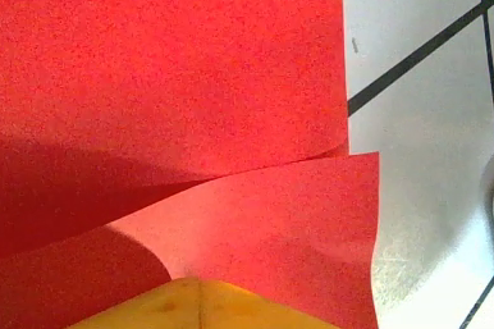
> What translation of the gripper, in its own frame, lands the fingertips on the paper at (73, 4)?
left: 1.8 cm; up: 5.4 cm; forward: 0.7 cm
